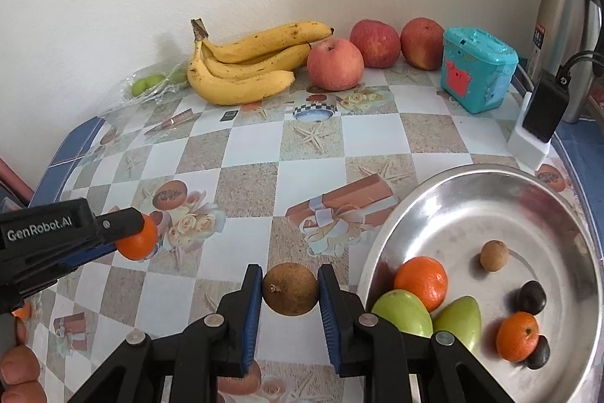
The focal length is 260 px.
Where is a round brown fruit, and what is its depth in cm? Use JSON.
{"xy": [290, 289], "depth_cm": 10.8}
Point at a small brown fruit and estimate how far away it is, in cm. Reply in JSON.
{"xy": [493, 255], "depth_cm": 14.3}
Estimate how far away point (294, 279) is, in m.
0.11
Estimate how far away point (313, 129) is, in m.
0.27
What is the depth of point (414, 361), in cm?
6.3
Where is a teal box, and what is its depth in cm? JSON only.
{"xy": [476, 68], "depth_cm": 18.7}
